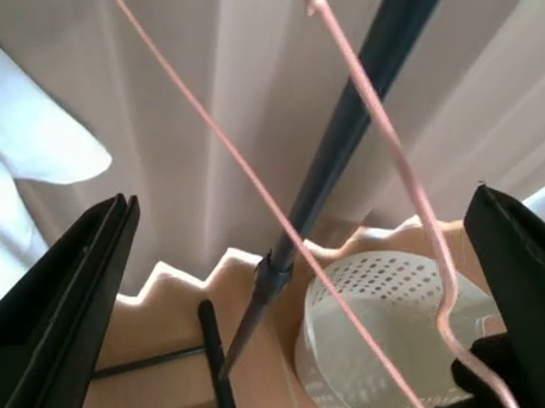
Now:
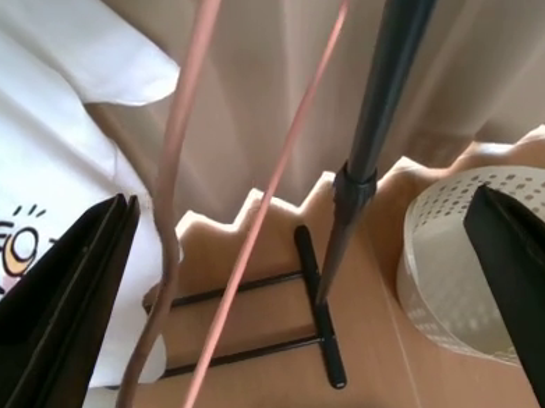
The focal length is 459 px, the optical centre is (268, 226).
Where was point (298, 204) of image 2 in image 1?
[204, 278]
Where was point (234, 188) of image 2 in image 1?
[143, 262]
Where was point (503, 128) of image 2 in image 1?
[385, 216]
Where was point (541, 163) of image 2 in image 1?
[414, 249]
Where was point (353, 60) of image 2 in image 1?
[262, 154]
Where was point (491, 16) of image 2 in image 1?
[375, 128]
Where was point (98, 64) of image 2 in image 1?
[36, 148]
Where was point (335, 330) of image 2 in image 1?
[236, 406]
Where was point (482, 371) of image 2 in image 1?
out of view
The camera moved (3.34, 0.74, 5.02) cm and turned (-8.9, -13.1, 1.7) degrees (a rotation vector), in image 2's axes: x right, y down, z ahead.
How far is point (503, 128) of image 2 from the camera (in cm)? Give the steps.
Match in image 1: (385, 216)
Lens distortion: small
Corrected for the turn = (385, 216) rotated by (8.9, 13.1, -1.7) degrees = (508, 134)
Parallax in y = 134 - 128 = 6 px, too small to triangulate
Depth by eye ≈ 115.7 cm
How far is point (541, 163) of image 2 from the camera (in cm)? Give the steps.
Match in image 1: (414, 249)
Lens distortion: small
Corrected for the turn = (414, 249) rotated by (8.9, 13.1, -1.7) degrees = (542, 169)
Parallax in y = 169 - 163 = 6 px, too small to triangulate
Depth by eye ≈ 130.1 cm
